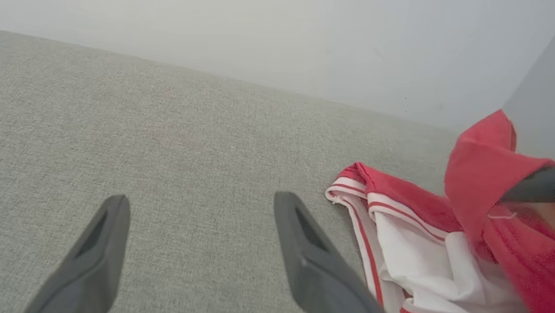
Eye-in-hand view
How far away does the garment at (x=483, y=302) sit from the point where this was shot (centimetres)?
about 21.3 centimetres
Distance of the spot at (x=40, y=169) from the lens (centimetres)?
about 23.2 centimetres
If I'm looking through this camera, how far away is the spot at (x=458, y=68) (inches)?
about 25.9 inches
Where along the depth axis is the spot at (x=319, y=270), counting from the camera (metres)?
about 0.081 metres
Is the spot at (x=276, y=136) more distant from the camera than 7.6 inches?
yes
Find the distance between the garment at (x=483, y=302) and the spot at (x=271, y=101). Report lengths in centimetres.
about 26.2 centimetres
